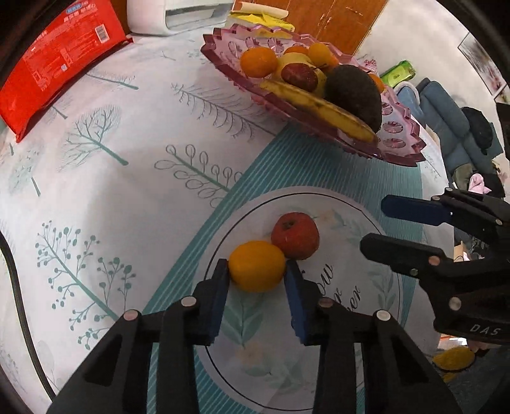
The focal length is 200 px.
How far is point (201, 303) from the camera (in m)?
0.080
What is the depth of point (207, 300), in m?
0.082
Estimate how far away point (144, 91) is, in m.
0.174
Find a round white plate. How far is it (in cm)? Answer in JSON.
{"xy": [287, 366], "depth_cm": 11.0}
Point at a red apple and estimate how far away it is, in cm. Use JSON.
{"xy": [295, 235], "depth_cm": 11.8}
